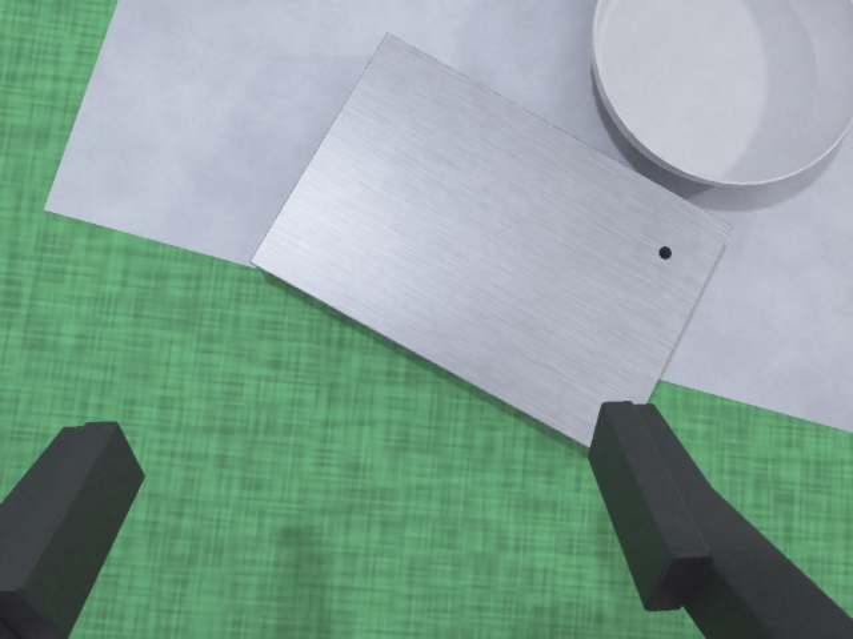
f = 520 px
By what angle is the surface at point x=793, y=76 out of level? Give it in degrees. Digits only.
0
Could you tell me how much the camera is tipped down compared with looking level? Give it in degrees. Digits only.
84
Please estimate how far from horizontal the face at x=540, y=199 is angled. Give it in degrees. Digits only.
0
